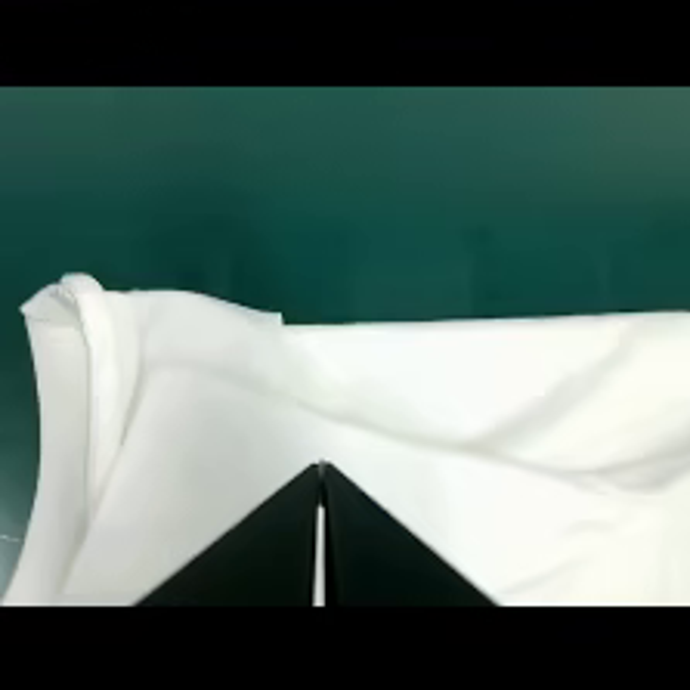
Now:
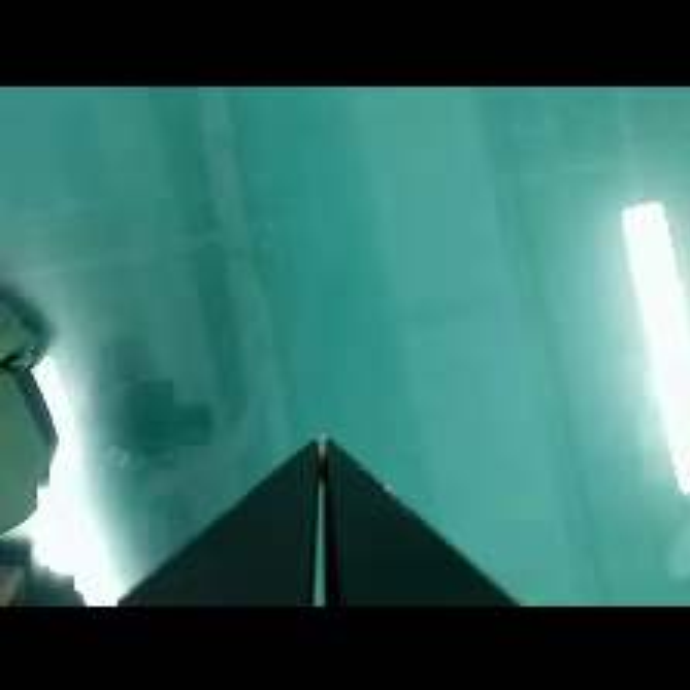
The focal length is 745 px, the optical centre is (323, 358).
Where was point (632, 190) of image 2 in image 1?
out of view
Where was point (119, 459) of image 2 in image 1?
out of view
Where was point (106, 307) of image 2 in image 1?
out of view
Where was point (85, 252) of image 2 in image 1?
out of view
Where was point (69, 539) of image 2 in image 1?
out of view
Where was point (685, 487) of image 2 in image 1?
out of view
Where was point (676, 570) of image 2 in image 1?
out of view
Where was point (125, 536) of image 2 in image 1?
out of view
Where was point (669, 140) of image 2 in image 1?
out of view
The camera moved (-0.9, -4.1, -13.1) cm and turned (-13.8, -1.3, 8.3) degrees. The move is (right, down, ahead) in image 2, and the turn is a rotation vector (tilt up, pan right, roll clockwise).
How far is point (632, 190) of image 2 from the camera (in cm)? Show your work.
In image 1: out of view, so can't triangulate
Depth ≈ 50.0 cm
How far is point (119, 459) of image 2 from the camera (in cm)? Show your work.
In image 1: out of view, so can't triangulate
Depth ≈ 41.1 cm
